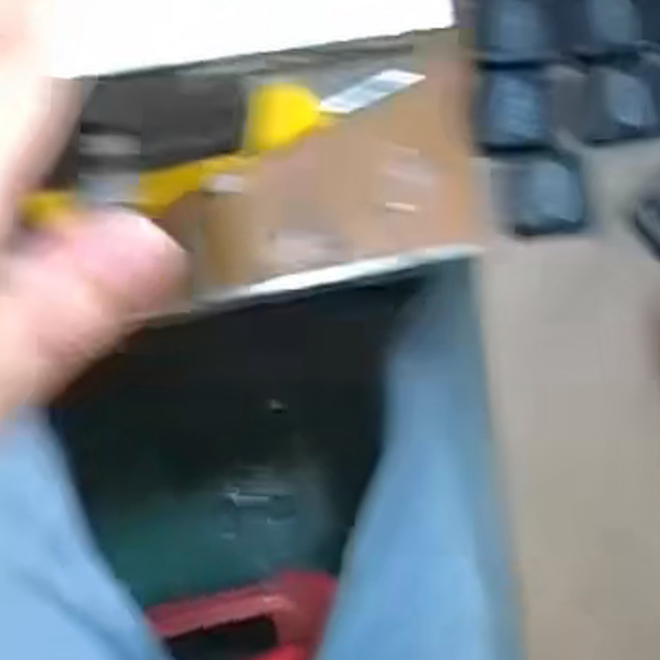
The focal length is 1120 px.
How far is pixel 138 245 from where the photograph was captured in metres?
0.251

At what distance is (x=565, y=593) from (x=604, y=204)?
7.10 inches

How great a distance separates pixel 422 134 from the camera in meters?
0.530

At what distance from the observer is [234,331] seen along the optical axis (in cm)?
124.6

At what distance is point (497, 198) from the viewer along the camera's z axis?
520mm

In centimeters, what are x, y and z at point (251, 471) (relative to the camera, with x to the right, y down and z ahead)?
(-8.9, 15.9, 125.8)

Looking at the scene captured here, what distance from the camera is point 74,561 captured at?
0.573 meters

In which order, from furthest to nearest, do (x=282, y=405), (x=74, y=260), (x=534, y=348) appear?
(x=282, y=405)
(x=534, y=348)
(x=74, y=260)

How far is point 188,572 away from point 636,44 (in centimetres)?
90.6

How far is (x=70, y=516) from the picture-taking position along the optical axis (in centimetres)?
58.2

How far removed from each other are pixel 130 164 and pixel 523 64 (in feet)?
0.797

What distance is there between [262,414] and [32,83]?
1014mm

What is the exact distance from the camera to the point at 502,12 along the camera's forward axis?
53.2cm

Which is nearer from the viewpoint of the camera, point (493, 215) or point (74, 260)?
point (74, 260)

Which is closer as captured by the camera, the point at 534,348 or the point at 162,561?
the point at 534,348

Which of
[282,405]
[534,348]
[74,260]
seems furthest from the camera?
[282,405]

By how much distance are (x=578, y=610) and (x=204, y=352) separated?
2.672 feet

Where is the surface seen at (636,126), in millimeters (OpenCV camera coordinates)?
(143, -94, 530)

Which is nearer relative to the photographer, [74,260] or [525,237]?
[74,260]

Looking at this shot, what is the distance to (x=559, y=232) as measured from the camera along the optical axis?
1.700ft

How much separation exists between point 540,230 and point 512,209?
0.016 metres

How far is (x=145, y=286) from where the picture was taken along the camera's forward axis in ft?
0.825

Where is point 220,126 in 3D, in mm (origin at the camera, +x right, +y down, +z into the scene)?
(-36, -67, 381)
